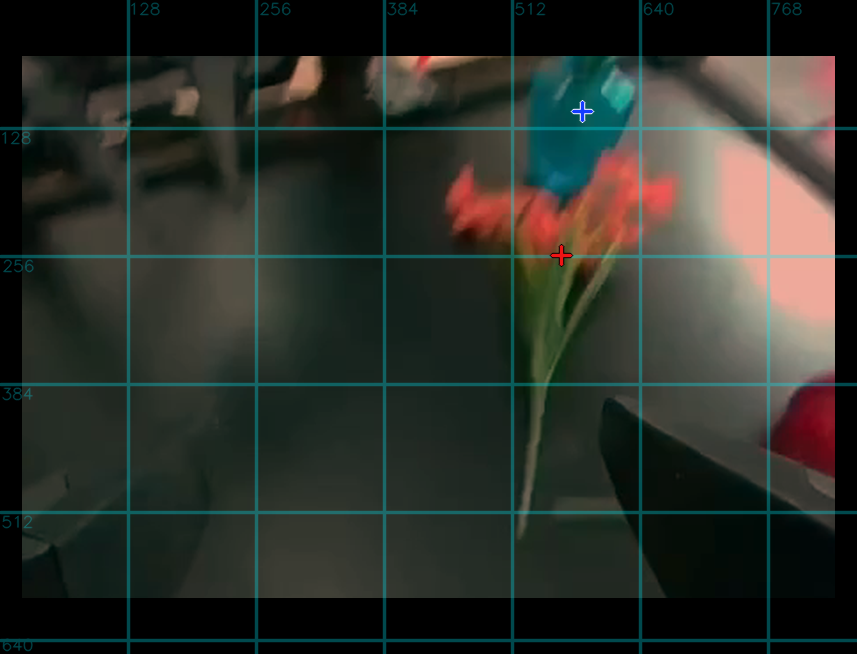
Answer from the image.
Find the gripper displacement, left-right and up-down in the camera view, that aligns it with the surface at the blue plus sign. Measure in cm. Right 16.2 centimetres, up 5.7 centimetres
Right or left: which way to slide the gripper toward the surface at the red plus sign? Right
